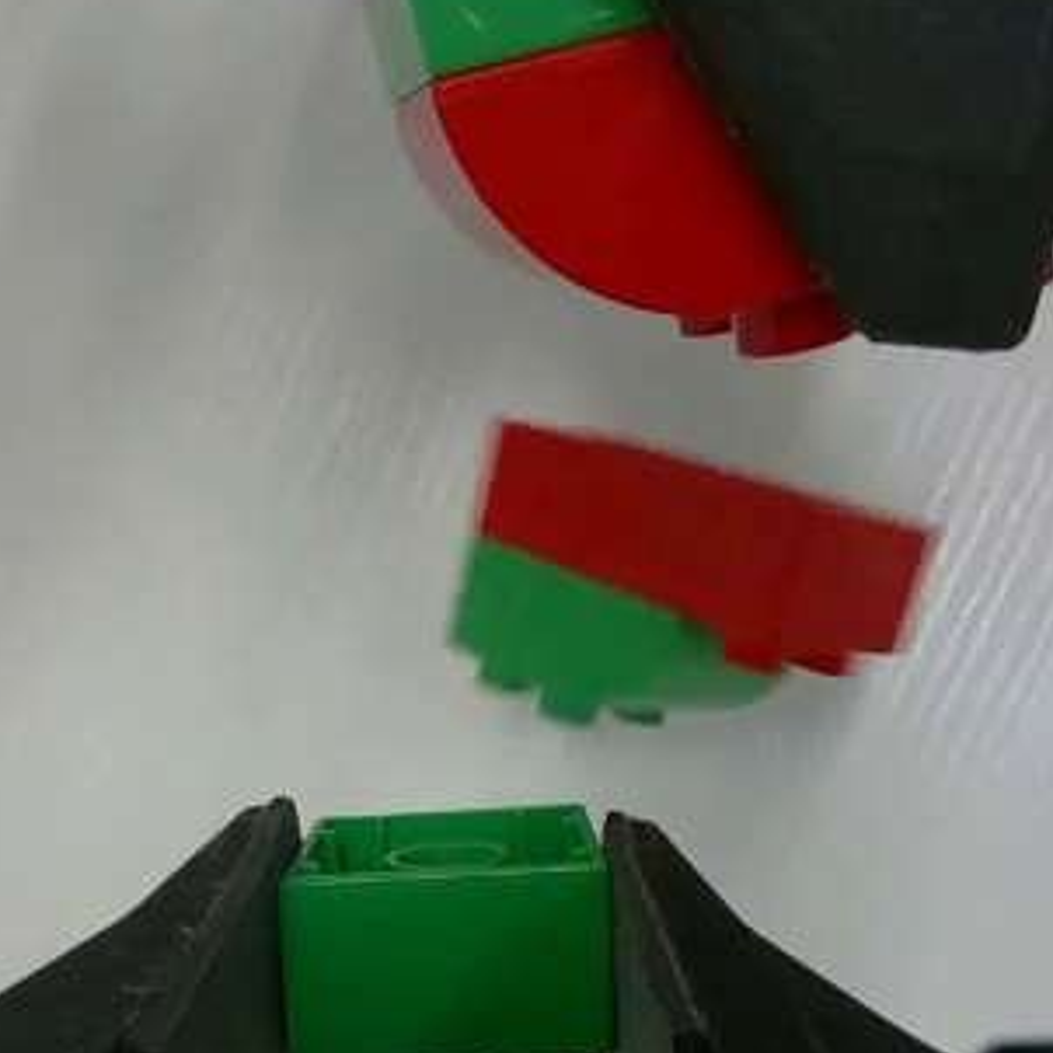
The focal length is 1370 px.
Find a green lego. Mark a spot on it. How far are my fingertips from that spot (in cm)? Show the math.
Where the fingertips would meet: at (453, 848), depth ≈ 14.9 cm
Green lego: at (444, 936), depth ≈ 12.5 cm
Forward = object depth − fingertip depth = 12.5 − 14.9 = -2.4 cm
Right of the fingertips ≈ 0.0 cm
Down from the fingertips ≈ 0.5 cm
Straight-line distance = √(forward² + right² + down²) = √((-2.4)² + 0.0² + 0.5²) = 2.5 cm
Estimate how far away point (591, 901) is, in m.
0.125
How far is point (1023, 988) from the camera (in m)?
0.255
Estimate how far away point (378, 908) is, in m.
0.125
